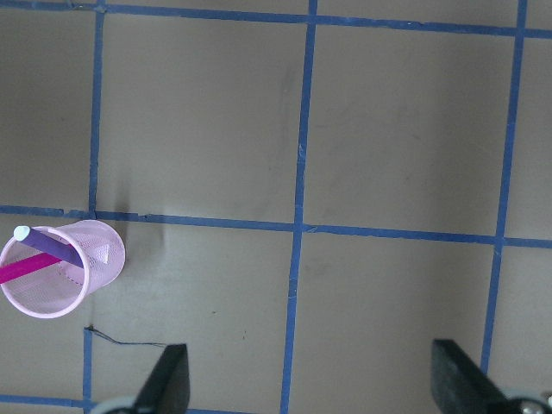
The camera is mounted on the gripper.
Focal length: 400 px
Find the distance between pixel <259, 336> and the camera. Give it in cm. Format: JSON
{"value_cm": 49.1}
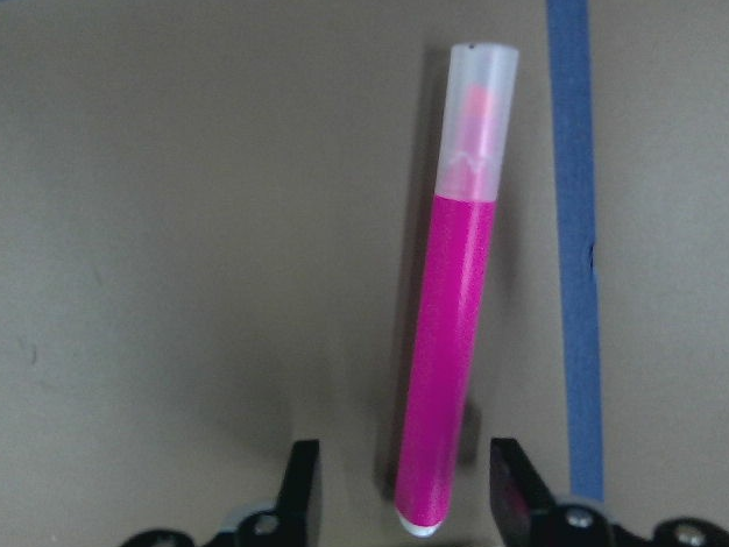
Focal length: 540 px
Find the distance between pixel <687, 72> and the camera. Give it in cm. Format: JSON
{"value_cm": 13.3}
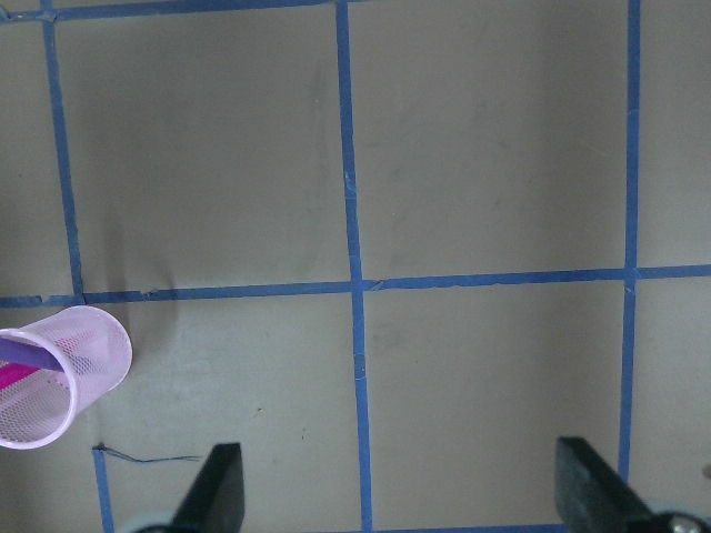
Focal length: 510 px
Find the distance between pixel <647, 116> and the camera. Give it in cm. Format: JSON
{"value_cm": 43.2}
